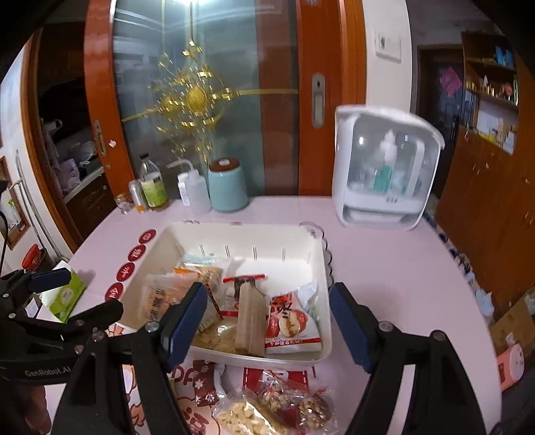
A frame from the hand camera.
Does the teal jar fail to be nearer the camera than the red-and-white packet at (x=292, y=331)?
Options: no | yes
yes
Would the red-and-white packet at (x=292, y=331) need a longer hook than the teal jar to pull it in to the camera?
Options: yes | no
no
